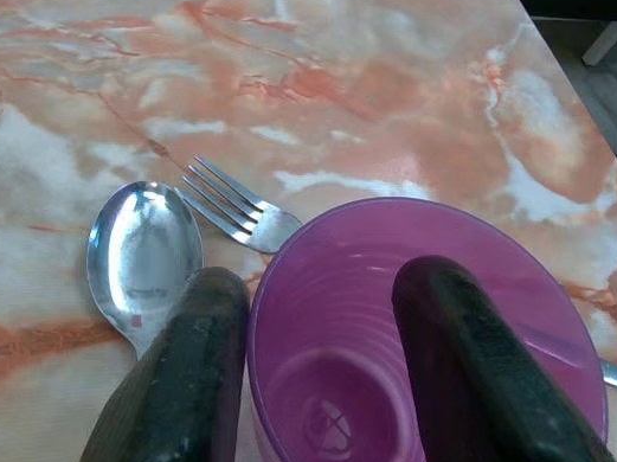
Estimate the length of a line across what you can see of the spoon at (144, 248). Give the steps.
Physical span: about 5.4 cm
Opposite edges: (102, 313), (181, 193)
Span in the image = sqrt((181 - 102)^2 + (313 - 193)^2) = 144 px
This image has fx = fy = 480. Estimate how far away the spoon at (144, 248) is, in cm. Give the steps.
Depth = focal length * physical span / span in the image = 480 * 5.4 / 144 = 18.0 cm
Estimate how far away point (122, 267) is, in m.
0.165
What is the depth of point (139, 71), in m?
0.238
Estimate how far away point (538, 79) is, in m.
0.292
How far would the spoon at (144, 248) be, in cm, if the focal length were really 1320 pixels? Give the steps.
Depth = focal length * physical span / span in the image = 1320 * 5.4 / 144 = 49.5 cm
